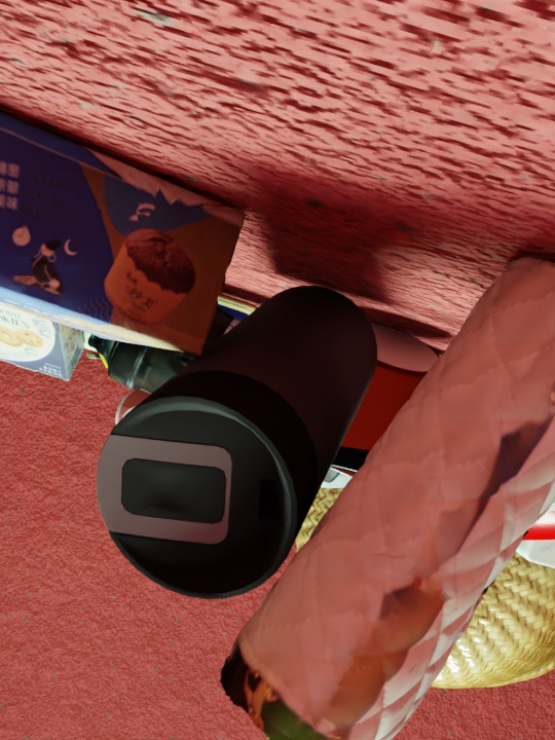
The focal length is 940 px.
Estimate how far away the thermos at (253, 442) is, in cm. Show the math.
Opposite edges: (318, 286), (172, 590)
Actual size parallel to the image plane ≈ 16.6 cm
Apparent size = √((318 − 172)² + (590 − 286)²) = 337 px
Distance = focal length × actual size ÷ apparent size = 940 × 16.6 ÷ 337 = 46.3 cm
